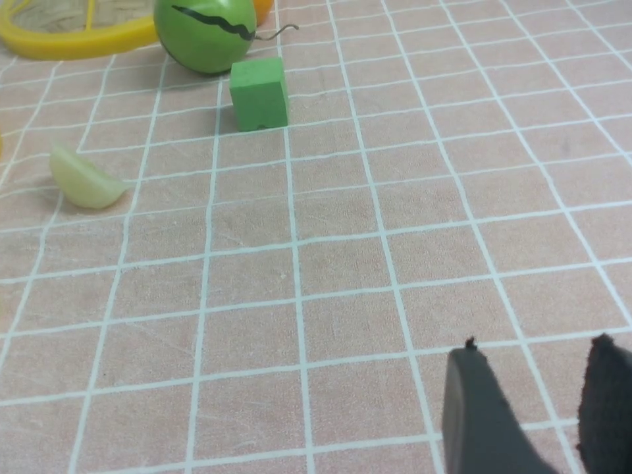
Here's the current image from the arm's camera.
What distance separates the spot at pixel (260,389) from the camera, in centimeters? 26 cm
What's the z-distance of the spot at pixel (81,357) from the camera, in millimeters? 286 mm
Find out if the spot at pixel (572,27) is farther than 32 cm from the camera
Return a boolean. true
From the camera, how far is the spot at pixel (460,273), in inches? 12 in
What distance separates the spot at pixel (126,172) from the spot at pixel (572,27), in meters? 0.35 m
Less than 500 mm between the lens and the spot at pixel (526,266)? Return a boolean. true
